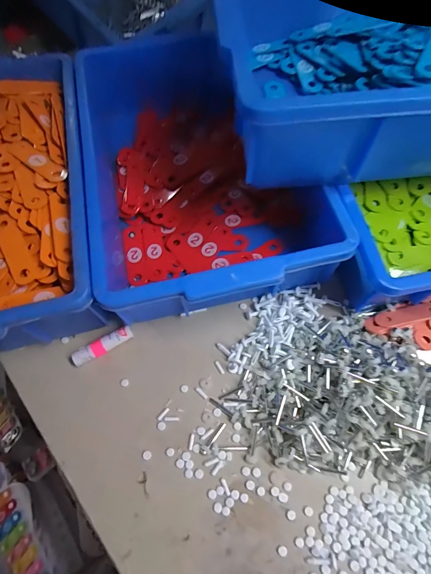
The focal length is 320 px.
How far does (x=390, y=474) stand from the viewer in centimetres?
30.1

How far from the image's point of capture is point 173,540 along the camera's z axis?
284mm

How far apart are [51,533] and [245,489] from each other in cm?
72.3

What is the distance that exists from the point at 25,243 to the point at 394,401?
39.1 cm

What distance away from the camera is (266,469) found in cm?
30.7

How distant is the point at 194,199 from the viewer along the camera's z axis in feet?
1.368

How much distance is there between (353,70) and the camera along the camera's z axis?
0.344m

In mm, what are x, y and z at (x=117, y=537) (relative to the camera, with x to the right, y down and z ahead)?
(-87, 224, 288)

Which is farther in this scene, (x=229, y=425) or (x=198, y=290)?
(x=229, y=425)

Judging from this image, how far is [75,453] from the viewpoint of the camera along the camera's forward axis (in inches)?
12.59

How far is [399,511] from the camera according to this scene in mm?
292

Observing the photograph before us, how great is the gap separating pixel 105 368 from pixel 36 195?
0.654 feet

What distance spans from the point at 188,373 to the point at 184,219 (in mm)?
190

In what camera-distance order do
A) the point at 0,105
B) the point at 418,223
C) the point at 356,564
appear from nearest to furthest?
the point at 356,564 → the point at 418,223 → the point at 0,105

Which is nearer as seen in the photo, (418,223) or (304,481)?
(304,481)

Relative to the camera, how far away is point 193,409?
0.330 meters

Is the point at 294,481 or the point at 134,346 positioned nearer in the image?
the point at 294,481

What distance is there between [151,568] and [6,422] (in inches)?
29.61

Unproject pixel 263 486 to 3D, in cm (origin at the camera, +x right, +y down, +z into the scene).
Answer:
(4.4, 18.6, 30.1)

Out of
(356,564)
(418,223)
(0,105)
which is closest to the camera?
(356,564)

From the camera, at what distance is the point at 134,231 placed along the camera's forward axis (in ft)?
1.330

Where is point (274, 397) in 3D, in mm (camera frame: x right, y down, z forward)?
(58, 109, 321)

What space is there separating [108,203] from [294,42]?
0.291m
